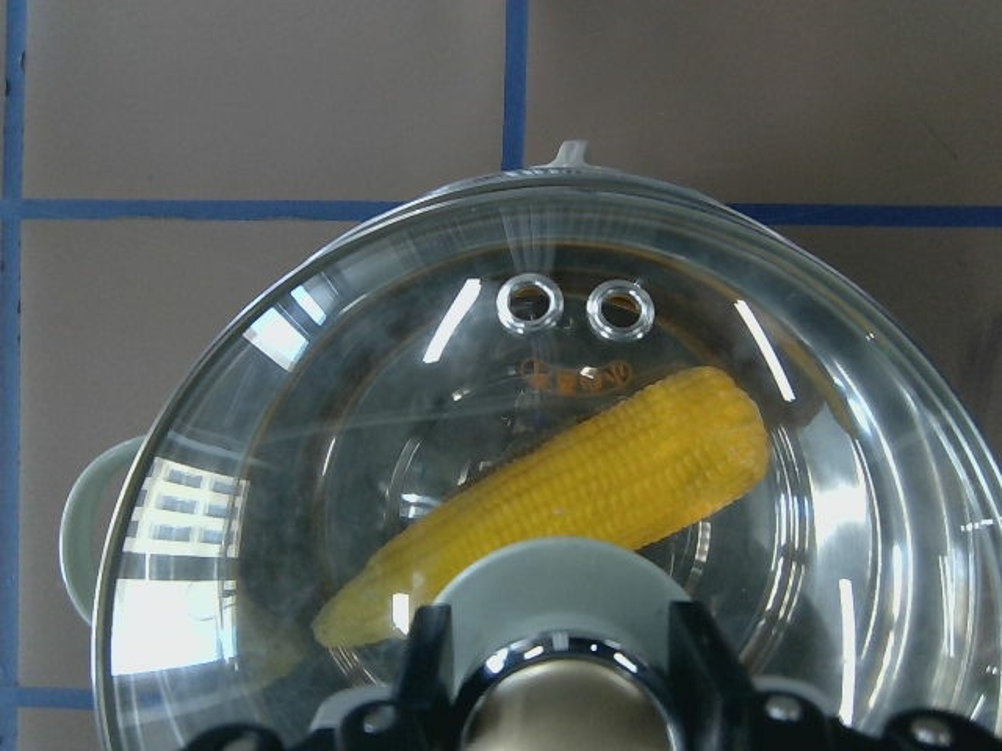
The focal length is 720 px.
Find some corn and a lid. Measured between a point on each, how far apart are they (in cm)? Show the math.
Corn: at (680, 449), depth: about 24.7 cm
Lid: at (481, 319), depth: about 24.9 cm
Difference across the image: about 8.1 cm
Depth difference = 24.9 - 24.7 = 0.2 cm
Distance = sqrt(difference across the image^2 + depth difference^2) = sqrt(8.1^2 + 0.2^2) = 8.1 cm
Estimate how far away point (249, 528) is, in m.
0.23
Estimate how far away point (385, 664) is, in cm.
25.8
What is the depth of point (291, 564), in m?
0.24
